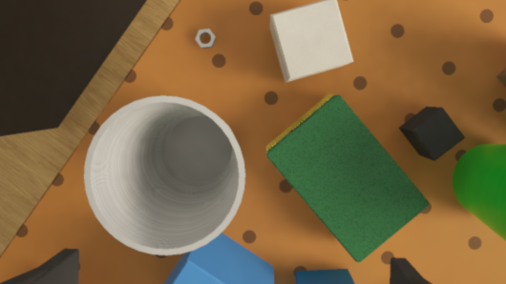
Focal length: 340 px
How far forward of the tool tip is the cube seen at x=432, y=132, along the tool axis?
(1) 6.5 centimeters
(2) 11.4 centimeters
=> 2
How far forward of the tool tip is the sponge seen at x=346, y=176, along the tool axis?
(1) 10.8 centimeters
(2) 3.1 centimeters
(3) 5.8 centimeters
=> 1
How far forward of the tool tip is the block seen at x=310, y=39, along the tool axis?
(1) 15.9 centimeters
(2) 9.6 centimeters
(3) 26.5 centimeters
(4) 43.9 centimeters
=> 2
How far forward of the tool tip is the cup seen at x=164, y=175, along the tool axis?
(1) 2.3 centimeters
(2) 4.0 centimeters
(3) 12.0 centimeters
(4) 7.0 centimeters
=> 3
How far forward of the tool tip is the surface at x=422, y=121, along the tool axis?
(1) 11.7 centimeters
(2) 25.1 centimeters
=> 1
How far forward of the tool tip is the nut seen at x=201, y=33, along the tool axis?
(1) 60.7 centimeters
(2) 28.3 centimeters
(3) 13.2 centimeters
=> 3
